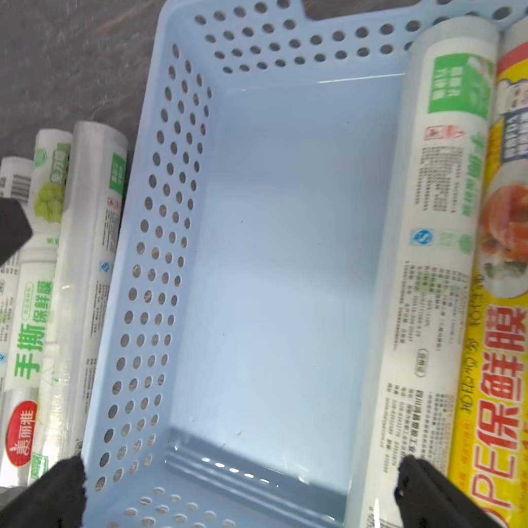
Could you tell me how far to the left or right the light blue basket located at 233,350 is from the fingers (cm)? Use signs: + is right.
-0.4

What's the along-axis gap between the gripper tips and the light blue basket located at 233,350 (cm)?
15.6

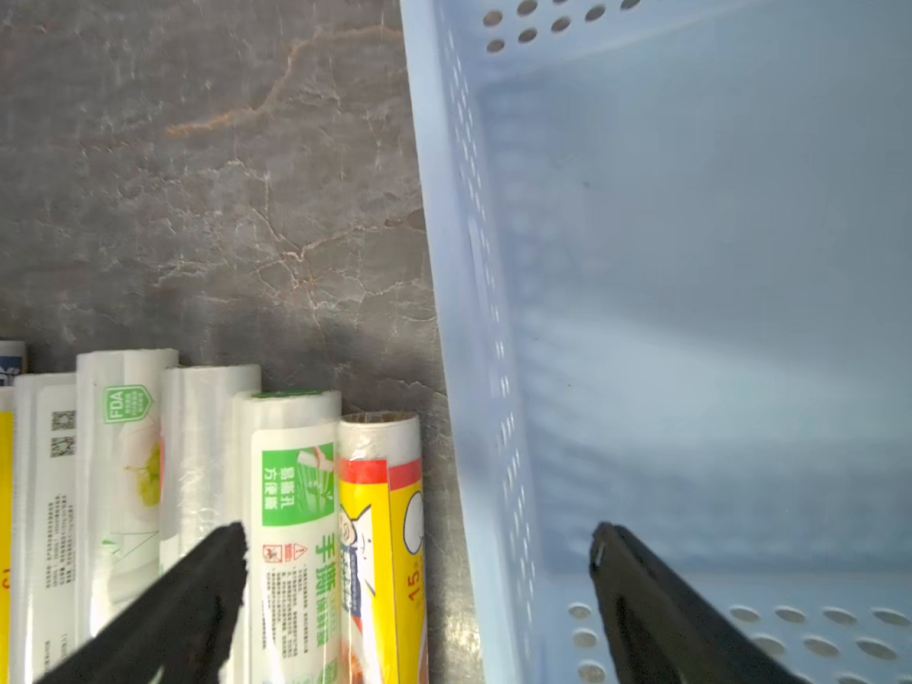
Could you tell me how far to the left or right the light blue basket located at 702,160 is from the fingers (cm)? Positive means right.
12.8

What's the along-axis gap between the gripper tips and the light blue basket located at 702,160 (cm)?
12.9

